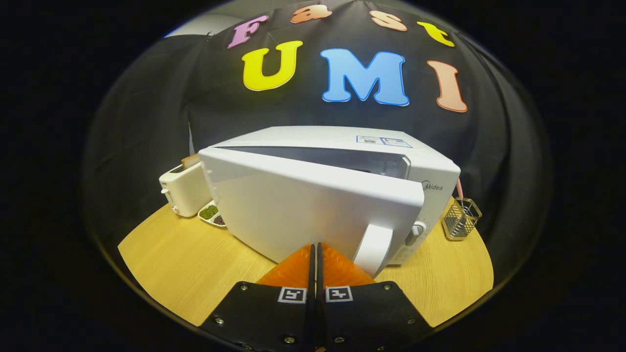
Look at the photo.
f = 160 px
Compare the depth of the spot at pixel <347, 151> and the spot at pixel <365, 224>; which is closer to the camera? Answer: That's the spot at pixel <365, 224>.
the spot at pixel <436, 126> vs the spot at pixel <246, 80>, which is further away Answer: The spot at pixel <246, 80> is further away.
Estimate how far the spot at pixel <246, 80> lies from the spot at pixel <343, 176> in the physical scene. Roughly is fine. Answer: They're about 81 centimetres apart.
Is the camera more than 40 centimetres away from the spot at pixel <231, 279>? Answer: no
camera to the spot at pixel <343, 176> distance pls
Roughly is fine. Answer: Maybe 12 centimetres.
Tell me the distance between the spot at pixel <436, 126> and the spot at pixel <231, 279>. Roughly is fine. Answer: It comes to 84 centimetres.
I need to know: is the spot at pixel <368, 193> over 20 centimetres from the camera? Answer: no
